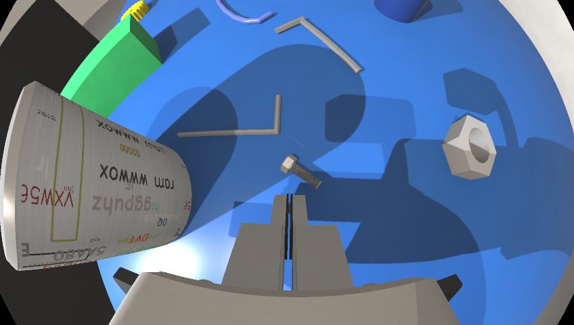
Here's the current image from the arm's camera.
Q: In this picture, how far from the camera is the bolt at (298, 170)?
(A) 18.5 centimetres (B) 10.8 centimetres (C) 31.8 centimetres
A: (B) 10.8 centimetres
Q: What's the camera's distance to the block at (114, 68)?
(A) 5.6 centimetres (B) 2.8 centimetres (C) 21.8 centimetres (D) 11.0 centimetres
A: (D) 11.0 centimetres
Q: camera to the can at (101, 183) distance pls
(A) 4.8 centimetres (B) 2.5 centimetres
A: (A) 4.8 centimetres
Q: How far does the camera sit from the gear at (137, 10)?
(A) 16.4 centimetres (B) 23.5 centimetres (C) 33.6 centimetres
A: (A) 16.4 centimetres
